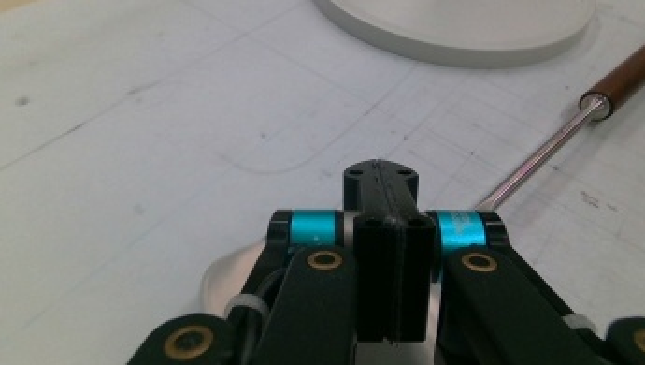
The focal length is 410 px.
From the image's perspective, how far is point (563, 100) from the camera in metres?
0.226

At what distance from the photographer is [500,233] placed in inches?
3.23

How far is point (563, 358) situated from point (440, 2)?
263 mm

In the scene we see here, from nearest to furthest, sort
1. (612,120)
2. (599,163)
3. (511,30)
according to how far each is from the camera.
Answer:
(599,163) < (612,120) < (511,30)

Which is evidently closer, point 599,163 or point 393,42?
point 599,163

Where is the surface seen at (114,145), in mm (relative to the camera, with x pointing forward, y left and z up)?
(197, 99, 18)

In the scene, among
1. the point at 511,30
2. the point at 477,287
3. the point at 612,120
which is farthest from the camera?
the point at 511,30

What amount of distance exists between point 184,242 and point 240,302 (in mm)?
106

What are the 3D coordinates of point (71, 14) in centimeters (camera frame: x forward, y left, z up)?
(26.6, 16.3, 11.0)

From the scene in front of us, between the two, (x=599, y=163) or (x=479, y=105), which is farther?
(x=479, y=105)

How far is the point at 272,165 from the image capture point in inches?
7.54

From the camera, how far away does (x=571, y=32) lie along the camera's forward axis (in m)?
0.248

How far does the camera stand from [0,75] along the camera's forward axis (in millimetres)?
227

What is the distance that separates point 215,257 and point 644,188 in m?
0.199

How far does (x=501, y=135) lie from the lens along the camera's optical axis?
20.7 centimetres

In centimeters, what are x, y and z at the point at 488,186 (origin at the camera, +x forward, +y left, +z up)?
(18.6, -7.8, -0.2)

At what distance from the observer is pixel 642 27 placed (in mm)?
277

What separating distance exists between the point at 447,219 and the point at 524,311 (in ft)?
0.095

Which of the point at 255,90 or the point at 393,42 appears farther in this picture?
the point at 393,42

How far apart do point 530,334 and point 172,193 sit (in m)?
0.158

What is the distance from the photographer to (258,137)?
0.202 metres

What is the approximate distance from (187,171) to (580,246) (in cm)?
17.5

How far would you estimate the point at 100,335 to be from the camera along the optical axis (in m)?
0.143
